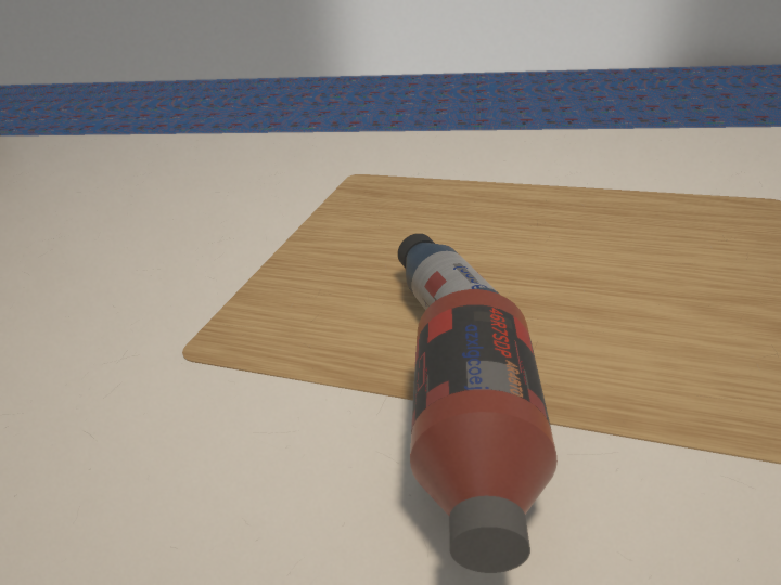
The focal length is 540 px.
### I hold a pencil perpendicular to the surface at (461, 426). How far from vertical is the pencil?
~40 degrees

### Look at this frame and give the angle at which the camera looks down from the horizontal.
~33 degrees

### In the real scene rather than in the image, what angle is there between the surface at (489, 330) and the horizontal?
~11 degrees

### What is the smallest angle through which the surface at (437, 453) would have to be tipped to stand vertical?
~31 degrees

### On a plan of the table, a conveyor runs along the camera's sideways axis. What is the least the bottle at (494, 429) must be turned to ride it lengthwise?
~86 degrees

